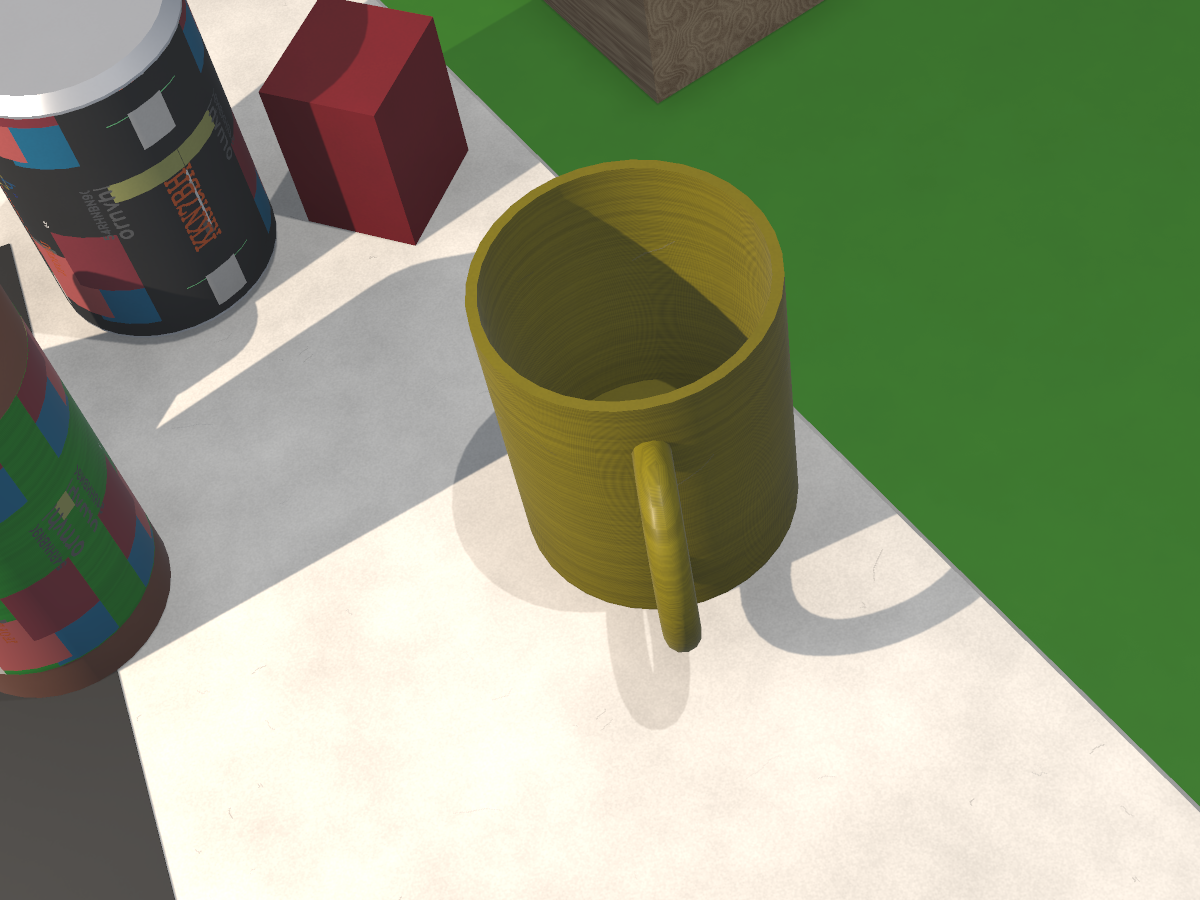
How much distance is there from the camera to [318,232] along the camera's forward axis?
613 millimetres

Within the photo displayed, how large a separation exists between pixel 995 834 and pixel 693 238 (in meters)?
0.176

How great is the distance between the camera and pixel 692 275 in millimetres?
511

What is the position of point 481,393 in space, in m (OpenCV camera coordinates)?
(-0.037, -0.018, 0.567)

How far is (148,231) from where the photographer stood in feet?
1.810

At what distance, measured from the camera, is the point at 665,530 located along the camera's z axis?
43.5cm

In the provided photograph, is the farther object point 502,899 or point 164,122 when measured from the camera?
point 164,122

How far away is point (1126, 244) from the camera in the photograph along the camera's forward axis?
155.1 cm

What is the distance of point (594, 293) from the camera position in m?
0.518

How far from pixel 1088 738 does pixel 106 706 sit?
0.272 metres

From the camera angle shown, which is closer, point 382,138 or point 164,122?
point 164,122

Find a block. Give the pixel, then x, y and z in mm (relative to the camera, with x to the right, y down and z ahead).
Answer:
[366, 118], at (-71, -101, 556)

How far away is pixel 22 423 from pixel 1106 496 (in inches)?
43.62

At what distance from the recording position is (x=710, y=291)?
513 millimetres

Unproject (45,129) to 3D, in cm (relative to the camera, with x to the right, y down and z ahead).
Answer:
(-15.5, -9.0, 51.1)

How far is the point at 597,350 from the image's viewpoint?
539 mm

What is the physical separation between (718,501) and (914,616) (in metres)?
0.070

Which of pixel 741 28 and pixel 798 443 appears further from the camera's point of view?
pixel 741 28
